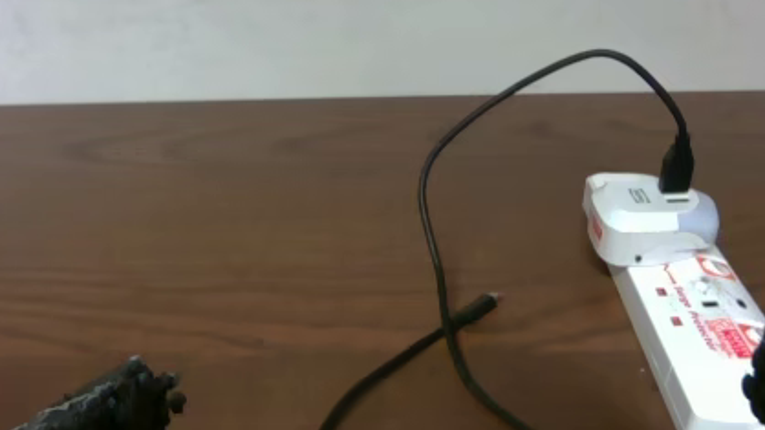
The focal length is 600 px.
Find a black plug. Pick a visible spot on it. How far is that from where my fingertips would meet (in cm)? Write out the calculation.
Where the fingertips would meet: at (432, 396), depth ≈ 9.5 cm
Black plug: at (678, 171), depth ≈ 33.9 cm
Ahead = object depth - fingertip depth = 33.9 - 9.5 = 24.4 cm
Right of the fingertips ≈ 14.0 cm
Down from the fingertips ≈ -3.9 cm
Distance = √(ahead² + right² + down²) = √(24.4² + 14.0² + (-3.9)²) = 28.4 cm
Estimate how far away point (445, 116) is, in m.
0.570
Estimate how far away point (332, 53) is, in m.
0.591
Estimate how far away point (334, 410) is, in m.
0.287
